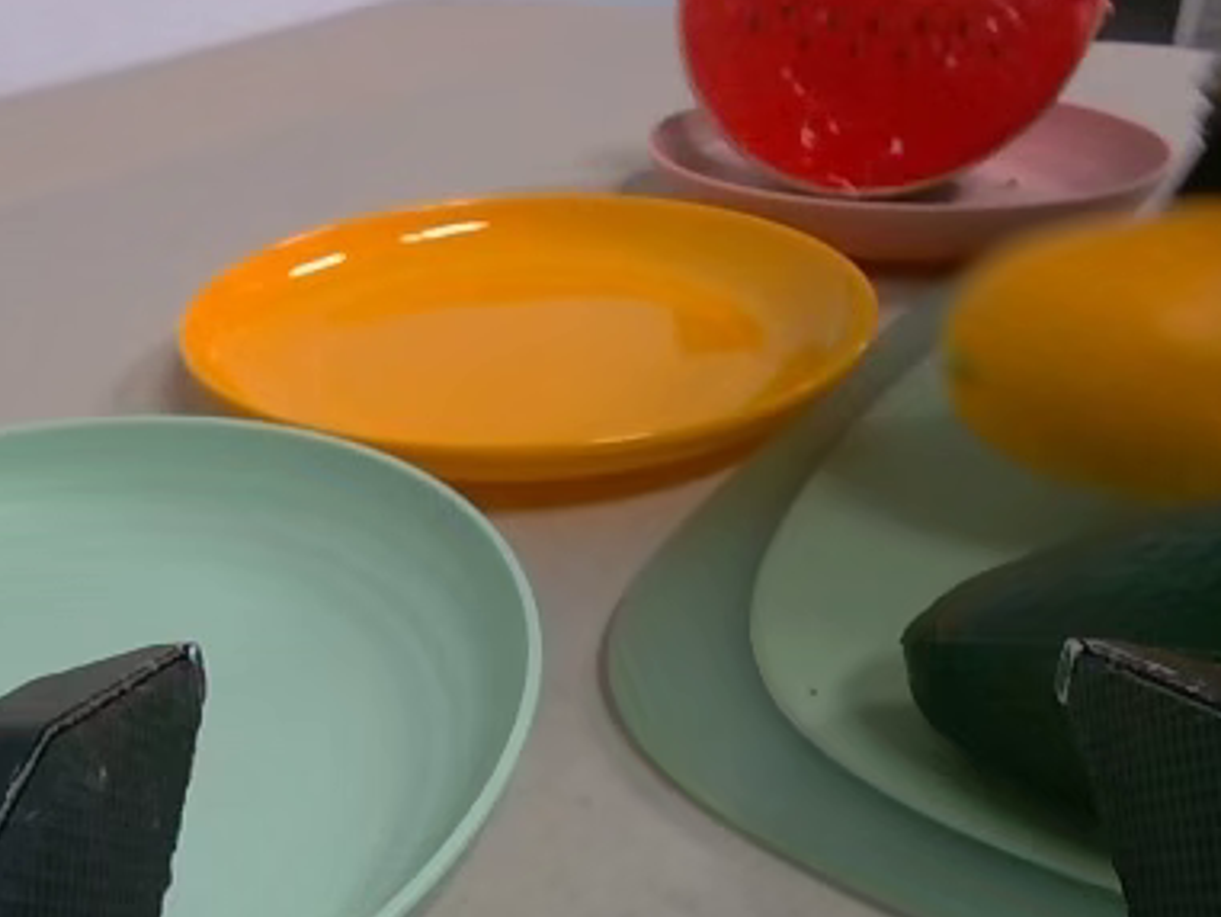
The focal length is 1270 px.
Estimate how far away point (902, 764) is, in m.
0.208
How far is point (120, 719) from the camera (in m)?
0.084
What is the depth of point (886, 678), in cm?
22.5
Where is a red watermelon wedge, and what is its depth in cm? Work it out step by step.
Position in the image: (857, 88)
Endpoints: (689, 80), (1061, 84)
Size in the image = √((1061 - 689)² + (84 - 80)²) = 372 px
Physical size ≈ 13.3 cm
Depth = focal length · physical size / size in the image = 1270 · 13.3 / 372 = 45.4 cm
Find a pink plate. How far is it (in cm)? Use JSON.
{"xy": [1078, 161], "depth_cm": 48.0}
